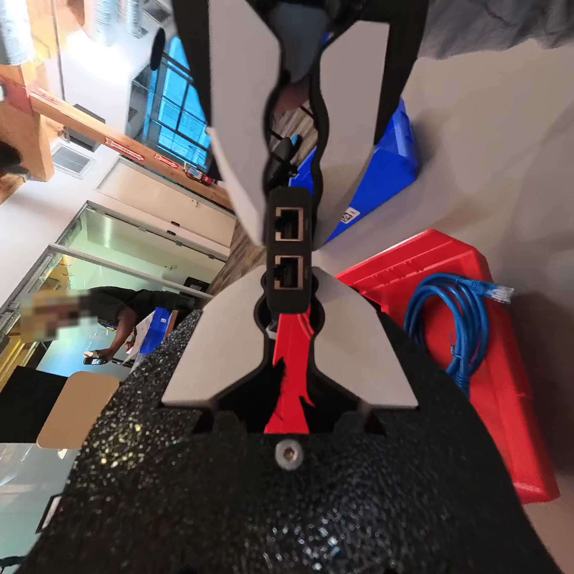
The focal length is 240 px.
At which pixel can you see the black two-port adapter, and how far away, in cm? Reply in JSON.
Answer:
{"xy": [289, 248], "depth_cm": 9.8}

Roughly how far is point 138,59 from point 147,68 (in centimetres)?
23.3

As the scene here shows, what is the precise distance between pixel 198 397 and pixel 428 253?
0.897 ft

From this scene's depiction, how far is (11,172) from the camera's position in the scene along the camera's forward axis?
3.265m

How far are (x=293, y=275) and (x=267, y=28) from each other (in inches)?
3.66

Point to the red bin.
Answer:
[497,419]

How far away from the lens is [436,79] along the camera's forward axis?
459 millimetres

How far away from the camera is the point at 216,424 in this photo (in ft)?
0.189

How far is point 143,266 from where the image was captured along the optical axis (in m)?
4.799

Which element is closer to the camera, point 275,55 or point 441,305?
point 275,55

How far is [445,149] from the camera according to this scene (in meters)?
0.386

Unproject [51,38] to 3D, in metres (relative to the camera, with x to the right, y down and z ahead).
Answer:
(-3.048, -3.222, 3.118)

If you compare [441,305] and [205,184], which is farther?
[205,184]

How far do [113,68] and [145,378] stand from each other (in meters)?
5.362

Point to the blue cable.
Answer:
(450, 326)

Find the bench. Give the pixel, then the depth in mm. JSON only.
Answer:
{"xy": [497, 170], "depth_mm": 307}

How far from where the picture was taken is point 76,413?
1.199 m

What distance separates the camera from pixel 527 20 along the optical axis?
173mm

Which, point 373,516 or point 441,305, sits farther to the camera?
point 441,305

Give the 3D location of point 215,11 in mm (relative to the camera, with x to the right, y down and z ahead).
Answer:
(-26, -100, 87)

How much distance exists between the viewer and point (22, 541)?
2249mm
